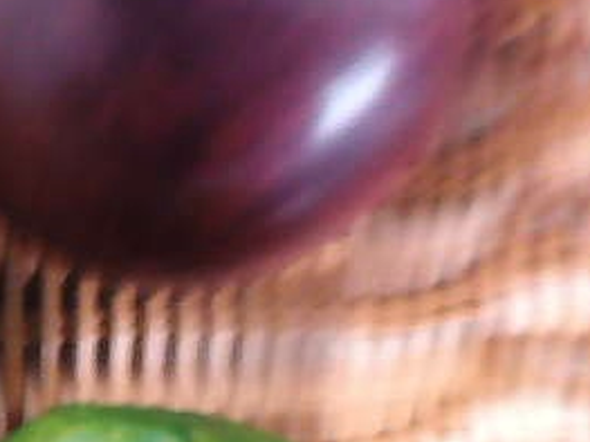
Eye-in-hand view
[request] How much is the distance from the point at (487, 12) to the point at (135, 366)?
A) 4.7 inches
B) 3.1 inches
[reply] B
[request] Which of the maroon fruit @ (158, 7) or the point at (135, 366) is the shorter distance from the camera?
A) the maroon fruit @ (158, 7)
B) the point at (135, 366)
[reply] A
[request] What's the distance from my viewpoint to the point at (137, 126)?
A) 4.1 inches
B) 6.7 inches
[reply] A
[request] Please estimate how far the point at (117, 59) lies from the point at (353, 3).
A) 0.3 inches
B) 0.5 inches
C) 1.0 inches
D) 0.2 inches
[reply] C
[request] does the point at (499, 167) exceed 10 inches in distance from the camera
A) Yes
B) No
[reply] B
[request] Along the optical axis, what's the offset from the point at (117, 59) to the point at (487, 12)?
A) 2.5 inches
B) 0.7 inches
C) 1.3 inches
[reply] A
